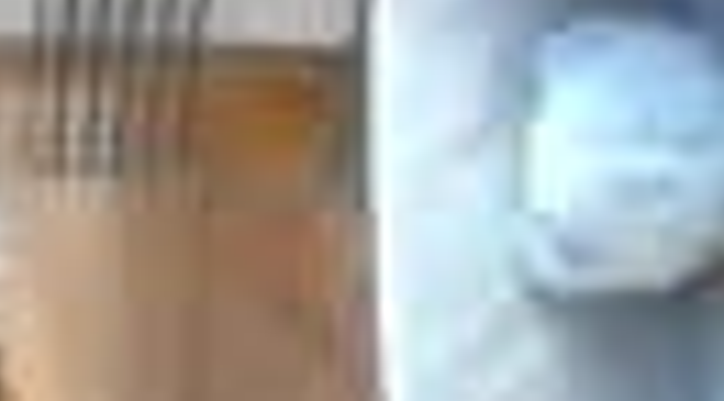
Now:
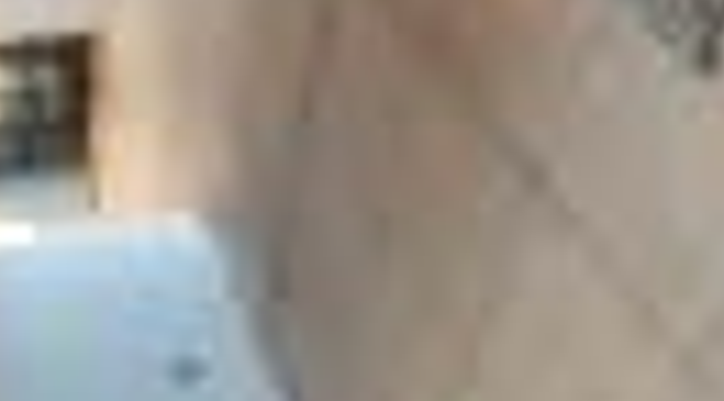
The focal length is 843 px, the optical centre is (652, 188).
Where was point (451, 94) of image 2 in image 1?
[319, 362]
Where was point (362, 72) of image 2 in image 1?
[237, 353]
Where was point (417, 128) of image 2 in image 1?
[296, 400]
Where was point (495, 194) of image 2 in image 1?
out of view
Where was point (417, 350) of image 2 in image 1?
out of view
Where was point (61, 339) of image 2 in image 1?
out of view
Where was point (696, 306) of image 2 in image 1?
out of view
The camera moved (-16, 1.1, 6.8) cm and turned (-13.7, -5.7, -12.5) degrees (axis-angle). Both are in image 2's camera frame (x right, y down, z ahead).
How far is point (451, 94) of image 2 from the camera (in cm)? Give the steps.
Same point in image 1: (319, 362)
Lens distortion: too large to triangulate
Depth ≈ 216.9 cm
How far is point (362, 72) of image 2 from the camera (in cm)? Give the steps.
Same point in image 1: (237, 353)
Lens distortion: too large to triangulate
Depth ≈ 255.6 cm
